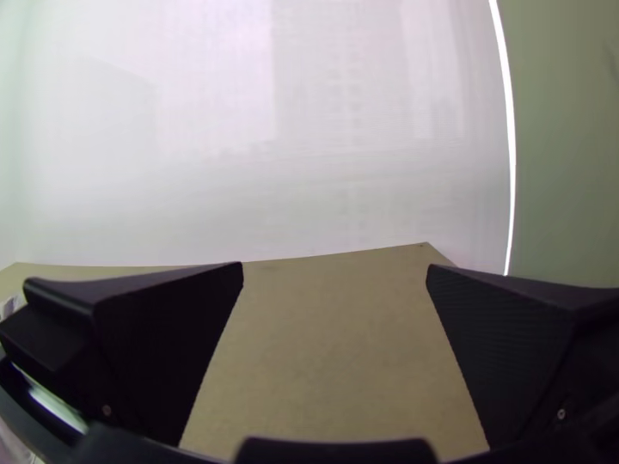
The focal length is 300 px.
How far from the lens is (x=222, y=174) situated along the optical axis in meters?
0.563

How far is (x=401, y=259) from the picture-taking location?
1.686ft

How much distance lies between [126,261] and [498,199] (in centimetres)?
89.7

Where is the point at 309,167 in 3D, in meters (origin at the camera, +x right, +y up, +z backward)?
(0.000, 0.126, -0.565)

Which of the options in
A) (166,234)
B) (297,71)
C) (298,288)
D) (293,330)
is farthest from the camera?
(166,234)

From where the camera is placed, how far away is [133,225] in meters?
0.585

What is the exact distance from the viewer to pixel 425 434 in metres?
0.176

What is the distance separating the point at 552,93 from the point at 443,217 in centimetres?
42.7

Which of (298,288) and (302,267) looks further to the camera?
(302,267)

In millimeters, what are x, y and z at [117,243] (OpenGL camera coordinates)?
(-455, -41, -594)

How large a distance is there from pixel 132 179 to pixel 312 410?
1.889ft

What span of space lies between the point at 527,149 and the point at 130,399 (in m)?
0.823

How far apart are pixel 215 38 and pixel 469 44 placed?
1.863 ft

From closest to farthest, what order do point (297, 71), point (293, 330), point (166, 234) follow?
point (293, 330) < point (297, 71) < point (166, 234)

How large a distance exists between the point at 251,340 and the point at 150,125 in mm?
479

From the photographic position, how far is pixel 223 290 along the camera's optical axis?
0.099m

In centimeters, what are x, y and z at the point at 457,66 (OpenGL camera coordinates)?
(32.4, 36.0, -51.6)

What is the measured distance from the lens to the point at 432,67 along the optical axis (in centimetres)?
51.6

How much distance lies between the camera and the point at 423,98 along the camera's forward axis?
21.08 inches

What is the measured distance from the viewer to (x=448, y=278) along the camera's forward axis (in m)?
0.089

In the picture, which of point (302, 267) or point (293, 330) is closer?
point (293, 330)

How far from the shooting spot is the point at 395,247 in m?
0.573
